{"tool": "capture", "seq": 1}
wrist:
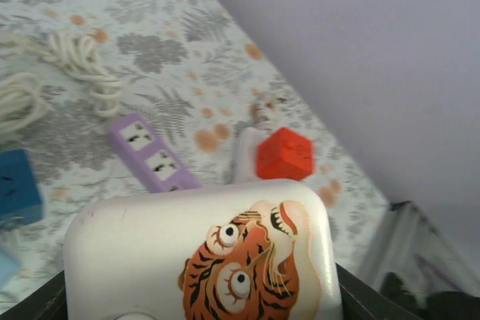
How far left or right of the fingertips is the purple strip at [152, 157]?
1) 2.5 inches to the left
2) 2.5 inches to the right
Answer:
1) 2.5 inches to the left
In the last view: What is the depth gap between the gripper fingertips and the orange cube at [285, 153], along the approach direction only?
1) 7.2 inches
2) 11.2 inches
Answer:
2) 11.2 inches
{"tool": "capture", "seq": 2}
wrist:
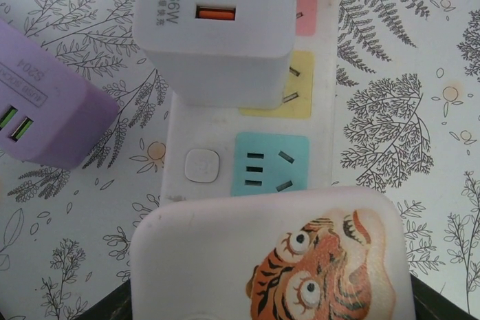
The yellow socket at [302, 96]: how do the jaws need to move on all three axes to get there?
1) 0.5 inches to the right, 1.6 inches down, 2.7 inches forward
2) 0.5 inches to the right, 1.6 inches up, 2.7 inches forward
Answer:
2) 0.5 inches to the right, 1.6 inches up, 2.7 inches forward
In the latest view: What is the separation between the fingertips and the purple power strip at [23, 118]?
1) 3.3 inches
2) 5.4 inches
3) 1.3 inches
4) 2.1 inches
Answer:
2) 5.4 inches
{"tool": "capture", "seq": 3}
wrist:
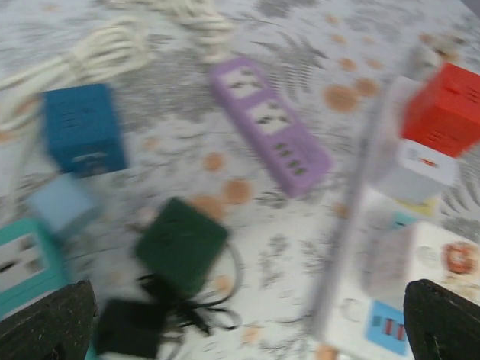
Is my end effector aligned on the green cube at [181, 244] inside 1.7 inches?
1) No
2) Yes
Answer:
1) No
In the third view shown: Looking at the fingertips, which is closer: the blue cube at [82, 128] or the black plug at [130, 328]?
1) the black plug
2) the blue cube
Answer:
1) the black plug
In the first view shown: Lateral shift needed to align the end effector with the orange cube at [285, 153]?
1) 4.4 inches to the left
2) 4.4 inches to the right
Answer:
2) 4.4 inches to the right
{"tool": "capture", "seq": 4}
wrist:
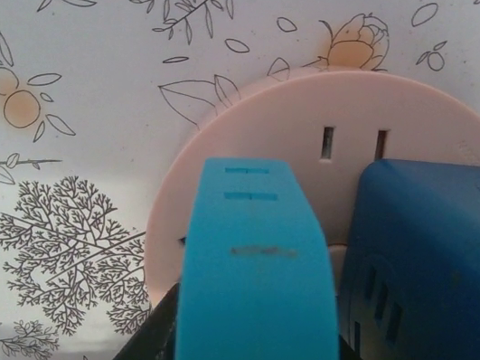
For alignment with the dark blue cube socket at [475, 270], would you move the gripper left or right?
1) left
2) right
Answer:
2) right
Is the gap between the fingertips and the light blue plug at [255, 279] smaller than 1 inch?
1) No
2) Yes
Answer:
1) No
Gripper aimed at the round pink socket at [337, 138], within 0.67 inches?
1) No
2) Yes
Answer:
1) No
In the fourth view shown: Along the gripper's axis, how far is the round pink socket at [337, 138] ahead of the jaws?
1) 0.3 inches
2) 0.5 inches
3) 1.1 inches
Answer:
3) 1.1 inches
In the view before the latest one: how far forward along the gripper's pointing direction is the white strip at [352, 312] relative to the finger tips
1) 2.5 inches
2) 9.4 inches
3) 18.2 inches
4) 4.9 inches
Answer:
4) 4.9 inches
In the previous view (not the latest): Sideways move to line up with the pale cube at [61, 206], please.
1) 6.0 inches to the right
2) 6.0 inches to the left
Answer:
2) 6.0 inches to the left
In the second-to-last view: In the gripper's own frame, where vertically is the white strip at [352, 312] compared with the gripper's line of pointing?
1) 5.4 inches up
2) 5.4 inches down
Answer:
2) 5.4 inches down
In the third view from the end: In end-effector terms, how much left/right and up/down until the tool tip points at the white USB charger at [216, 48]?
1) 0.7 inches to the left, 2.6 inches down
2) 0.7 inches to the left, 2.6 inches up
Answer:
2) 0.7 inches to the left, 2.6 inches up
